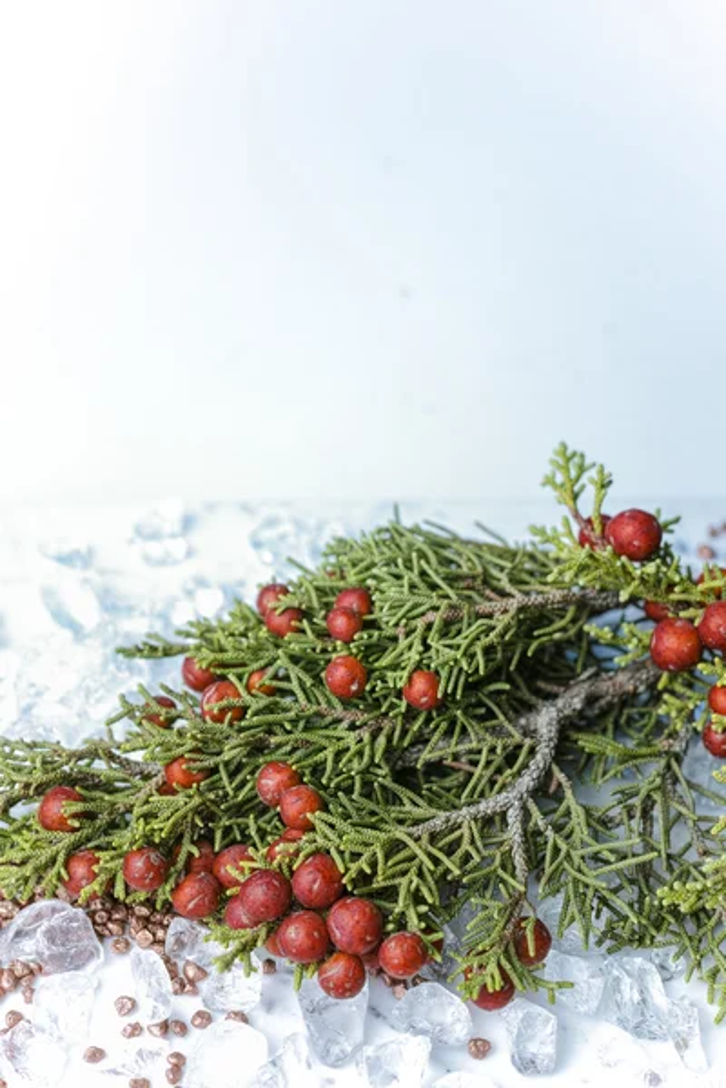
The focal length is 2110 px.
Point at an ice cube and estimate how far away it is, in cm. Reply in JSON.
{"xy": [333, 1023], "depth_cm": 40.5}
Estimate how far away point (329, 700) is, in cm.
42.8
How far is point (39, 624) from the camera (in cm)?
52.5
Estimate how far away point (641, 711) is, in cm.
45.6
